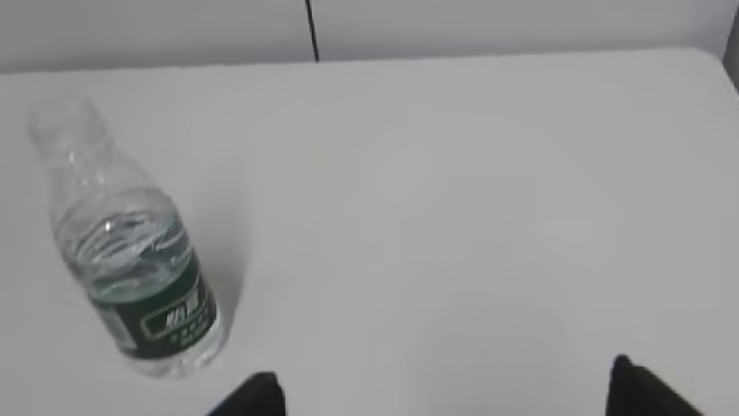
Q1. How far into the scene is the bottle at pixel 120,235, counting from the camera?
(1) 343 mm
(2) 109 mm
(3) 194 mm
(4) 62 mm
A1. (1)

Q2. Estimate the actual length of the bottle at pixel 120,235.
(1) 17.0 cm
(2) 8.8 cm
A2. (1)

